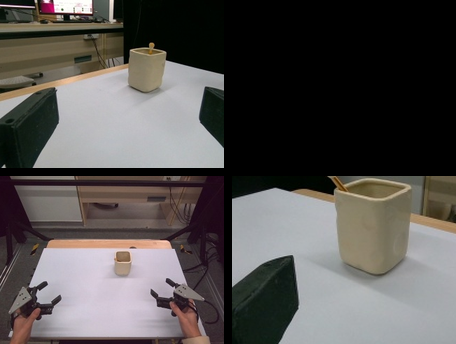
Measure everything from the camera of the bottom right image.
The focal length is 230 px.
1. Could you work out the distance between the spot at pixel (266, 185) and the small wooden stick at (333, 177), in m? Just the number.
1.456
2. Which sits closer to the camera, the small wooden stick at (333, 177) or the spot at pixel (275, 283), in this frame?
spot at pixel (275, 283)
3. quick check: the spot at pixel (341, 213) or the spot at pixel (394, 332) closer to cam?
spot at pixel (394, 332)
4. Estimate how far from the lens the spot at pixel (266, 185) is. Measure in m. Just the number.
1.596
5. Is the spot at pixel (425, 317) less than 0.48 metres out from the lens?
Yes
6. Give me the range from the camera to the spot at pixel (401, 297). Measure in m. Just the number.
0.269
